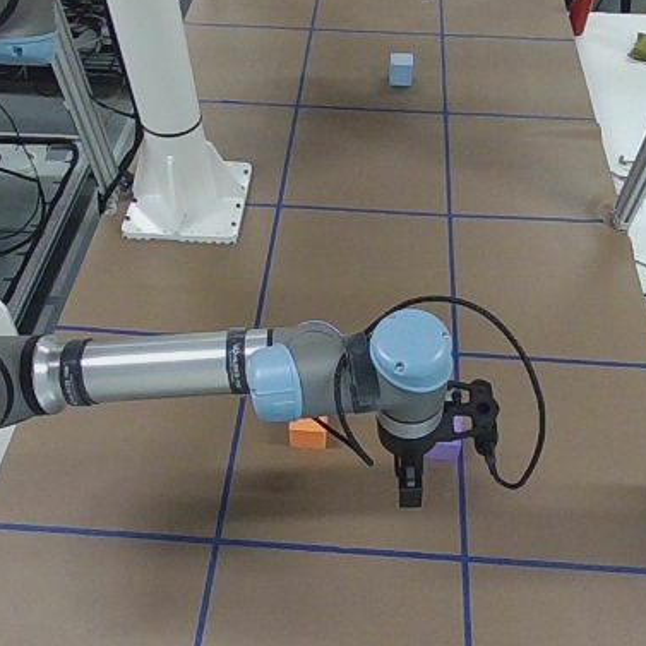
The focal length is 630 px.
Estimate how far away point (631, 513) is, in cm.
105.2
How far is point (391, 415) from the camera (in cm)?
65.1
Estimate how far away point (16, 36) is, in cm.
64.5
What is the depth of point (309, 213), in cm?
146.3
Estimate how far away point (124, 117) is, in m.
1.321
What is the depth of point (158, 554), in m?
1.008
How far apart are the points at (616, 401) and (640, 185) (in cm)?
48.4
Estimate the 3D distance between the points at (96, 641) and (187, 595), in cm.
14.1
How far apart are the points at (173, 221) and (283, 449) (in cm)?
61.7
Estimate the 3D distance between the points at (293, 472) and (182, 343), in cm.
43.4
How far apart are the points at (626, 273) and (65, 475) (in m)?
1.183
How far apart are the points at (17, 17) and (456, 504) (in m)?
0.889
